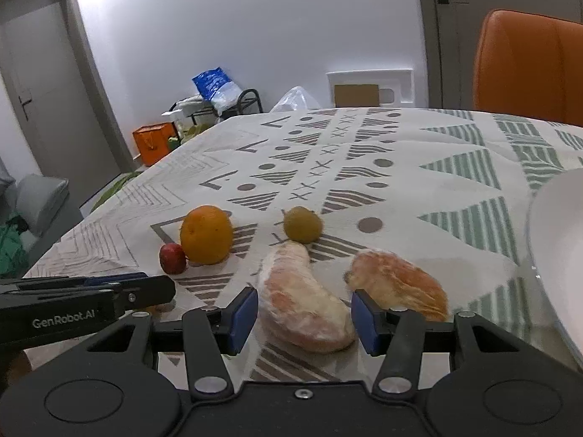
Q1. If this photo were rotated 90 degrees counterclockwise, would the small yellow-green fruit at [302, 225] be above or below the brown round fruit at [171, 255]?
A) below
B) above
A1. B

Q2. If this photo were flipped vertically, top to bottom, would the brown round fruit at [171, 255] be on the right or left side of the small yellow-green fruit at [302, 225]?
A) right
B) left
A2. B

